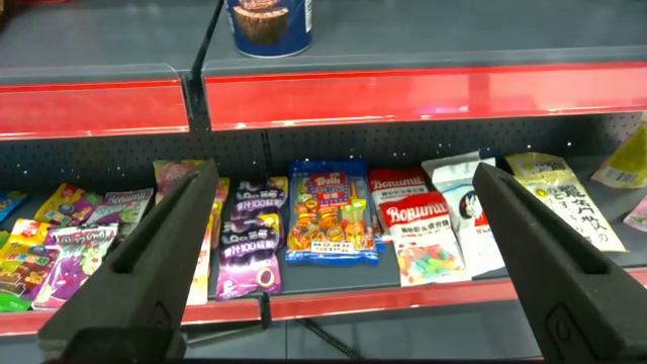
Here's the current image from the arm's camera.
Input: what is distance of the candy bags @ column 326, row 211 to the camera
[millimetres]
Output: Roughly 620 millimetres
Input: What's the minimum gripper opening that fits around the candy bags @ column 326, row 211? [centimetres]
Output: Roughly 15.1 centimetres
